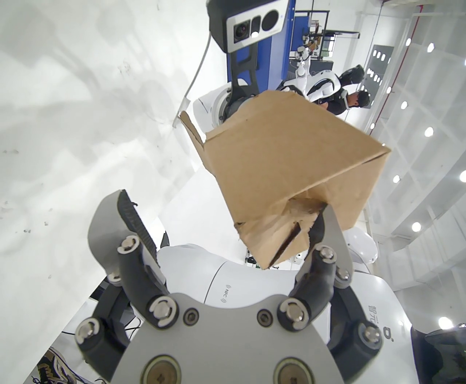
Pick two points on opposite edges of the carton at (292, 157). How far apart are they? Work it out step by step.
Actual size ≈ 8.0 cm
Endpoints: (221, 192), (354, 127)
Apparent size = √((354 − 221)² + (192 − 127)²) = 148 px
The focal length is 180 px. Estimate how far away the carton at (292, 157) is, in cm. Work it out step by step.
Distance from the camera = focal length × actual size / apparent size = 180 × 8.0 / 148 = 9.7 cm
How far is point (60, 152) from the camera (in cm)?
20.4
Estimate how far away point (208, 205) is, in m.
2.66
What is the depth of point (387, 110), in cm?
535.6
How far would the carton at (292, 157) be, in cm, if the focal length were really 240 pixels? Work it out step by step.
Distance from the camera = focal length × actual size / apparent size = 240 × 8.0 / 148 = 13.0 cm
